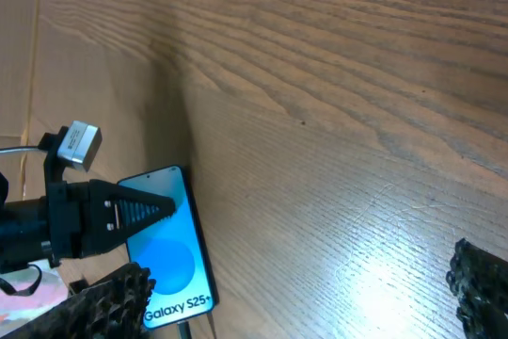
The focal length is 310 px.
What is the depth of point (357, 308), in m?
0.220
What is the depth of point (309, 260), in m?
0.243
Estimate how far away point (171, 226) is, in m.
0.314
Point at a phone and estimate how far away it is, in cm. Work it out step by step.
Pixel: (167, 248)
Edge pixels: (129, 255), (202, 238)
Size in pixels = √((202 - 129)² + (255 - 238)²) = 75 px
True size ≈ 7.5 cm
Depth = focal length · true size / size in pixels = 310 · 7.5 / 75 = 31.0 cm
